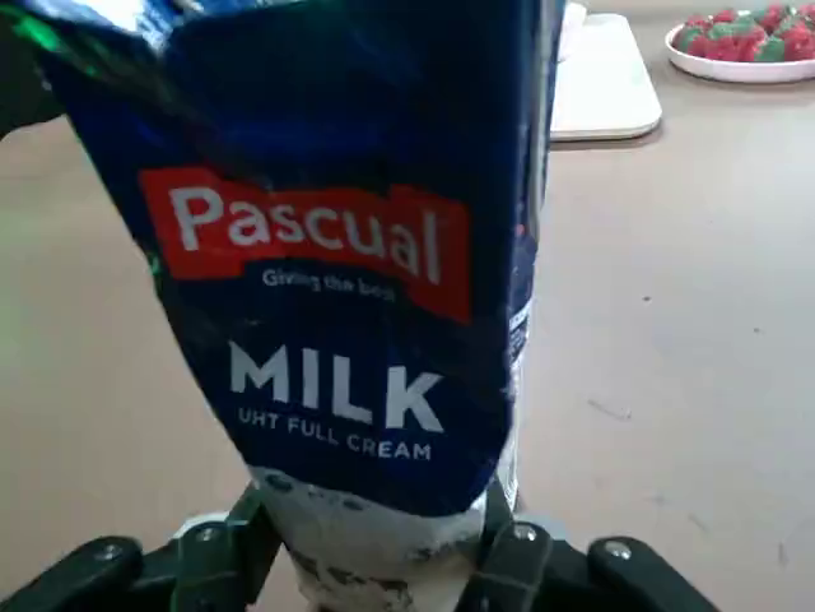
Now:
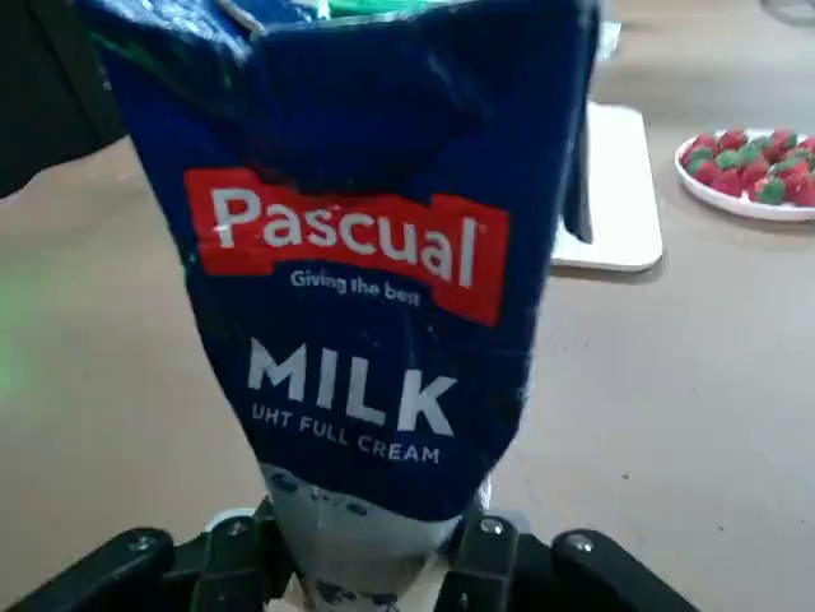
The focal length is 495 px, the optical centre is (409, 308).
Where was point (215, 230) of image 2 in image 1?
moved
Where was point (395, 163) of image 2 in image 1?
moved
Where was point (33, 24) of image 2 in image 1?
out of view
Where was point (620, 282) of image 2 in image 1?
[618, 145]
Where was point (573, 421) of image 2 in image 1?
[580, 257]
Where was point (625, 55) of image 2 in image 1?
out of view
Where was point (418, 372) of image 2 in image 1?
moved
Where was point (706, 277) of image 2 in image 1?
[707, 133]
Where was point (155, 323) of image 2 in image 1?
hidden
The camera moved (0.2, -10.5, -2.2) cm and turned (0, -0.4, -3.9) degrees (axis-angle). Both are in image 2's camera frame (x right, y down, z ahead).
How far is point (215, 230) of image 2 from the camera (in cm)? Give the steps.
Match in image 1: it moved, so can't triangulate
Estimated depth ~ 8.2 cm
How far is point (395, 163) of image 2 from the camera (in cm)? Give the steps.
Match in image 1: it moved, so can't triangulate
Estimated depth ~ 6.9 cm
